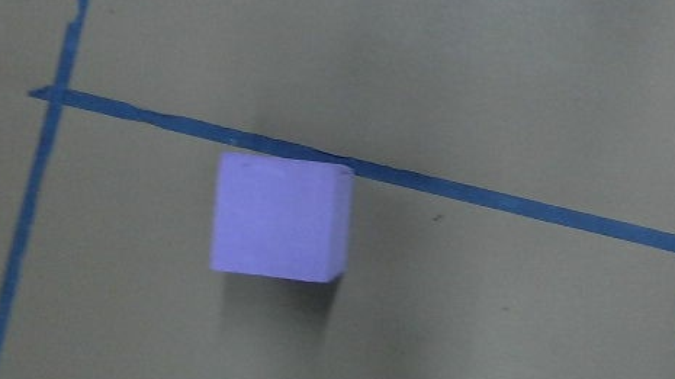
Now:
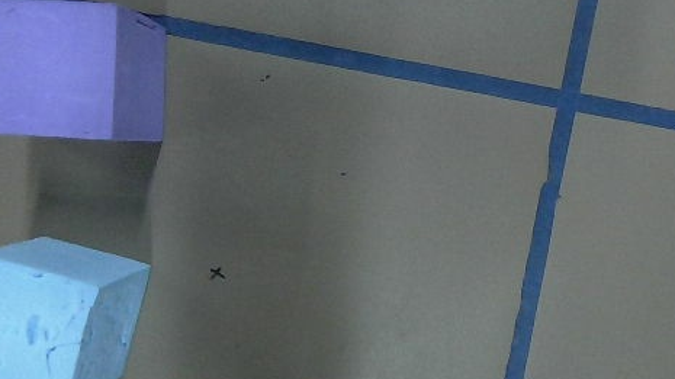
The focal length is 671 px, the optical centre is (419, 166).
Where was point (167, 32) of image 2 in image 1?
[354, 173]
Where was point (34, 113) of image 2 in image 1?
[259, 256]
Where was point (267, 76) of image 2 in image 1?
[441, 217]
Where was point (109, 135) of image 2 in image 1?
[324, 279]
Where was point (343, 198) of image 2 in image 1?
[504, 331]
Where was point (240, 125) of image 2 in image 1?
[414, 260]
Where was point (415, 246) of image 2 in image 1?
out of view
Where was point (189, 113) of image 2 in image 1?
[369, 247]
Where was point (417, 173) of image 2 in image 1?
[573, 312]
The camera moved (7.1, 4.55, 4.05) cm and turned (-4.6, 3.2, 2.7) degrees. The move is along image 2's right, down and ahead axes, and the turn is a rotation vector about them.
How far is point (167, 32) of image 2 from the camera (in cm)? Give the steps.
Match in image 1: (354, 173)
Lens distortion: small
Without the rotation = (354, 173) rotated by (4.6, -3.2, -2.7) degrees = (315, 123)
Shift in x = 315 − 167 = 148 px
Pixels from centre = 315 − 419 = -104 px
Depth = (focal length × move right − pixels from centre × move ahead) ÷ shift = (671 × 7.1 − (-104) × 4.05) ÷ 148 = (4764.1 − (-421.2)) ÷ 148 = 5185.3 ÷ 148 = 35.0 cm
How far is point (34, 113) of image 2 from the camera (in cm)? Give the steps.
Match in image 1: (259, 256)
Lens distortion: small
Without the rotation = (259, 256) rotated by (4.6, -3.2, -2.7) degrees = (223, 211)
Shift in x = 223 − 34 = 189 px
Pixels from centre = 223 − 419 = -196 px
Depth = (focal length × move right − pixels from centre × move ahead) ÷ shift = (671 × 7.1 − (-196) × 4.05) ÷ 189 = (4764.1 − (-793.8)) ÷ 189 = 5557.9 ÷ 189 = 29.4 cm
